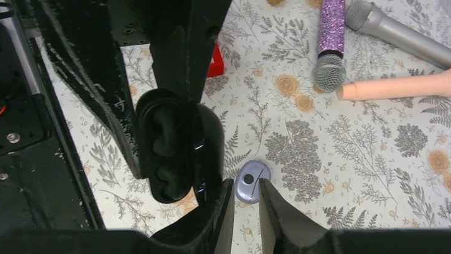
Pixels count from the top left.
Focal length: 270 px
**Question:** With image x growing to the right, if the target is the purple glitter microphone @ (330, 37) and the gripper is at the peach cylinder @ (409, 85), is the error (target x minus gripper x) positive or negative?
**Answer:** Negative.

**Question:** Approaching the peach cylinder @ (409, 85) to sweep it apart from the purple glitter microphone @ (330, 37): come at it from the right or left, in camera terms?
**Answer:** Left.

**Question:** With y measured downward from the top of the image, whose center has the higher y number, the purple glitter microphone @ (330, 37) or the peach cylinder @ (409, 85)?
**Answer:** The peach cylinder.

